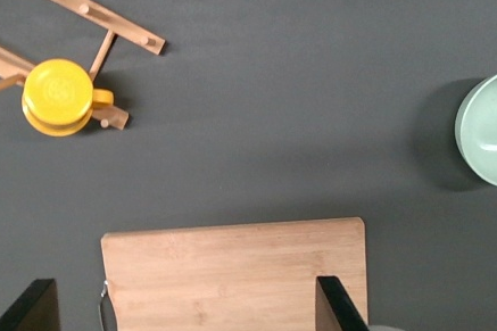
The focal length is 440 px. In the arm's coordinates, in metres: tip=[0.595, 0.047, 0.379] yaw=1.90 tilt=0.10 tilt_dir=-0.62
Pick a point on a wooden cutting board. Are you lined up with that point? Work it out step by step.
Wooden cutting board: at (237, 306)
Spot straight below the gripper: (232, 144)
Error right in the picture ~ 0.003 m
Error up in the picture ~ -0.209 m
Picture right, in the arm's axes = (cos(yaw), sin(yaw)) = (cos(1.90), sin(1.90)) = (-0.323, 0.946)
Picture up, in the arm's axes = (-sin(yaw), cos(yaw)) = (-0.946, -0.323)
Move = error right * picture right + error up * picture up = 0.003 * (-0.323, 0.946) + (-0.209) * (-0.946, -0.323) = (0.197, 0.070) m
New position = tip + move = (0.595, 0.047) + (0.197, 0.070) = (0.792, 0.117) m
Length of the move = sqrt(0.197**2 + 0.070**2) = 0.209 m
Lined up (within 0.02 m)? 0.209 >= 0.02, so no
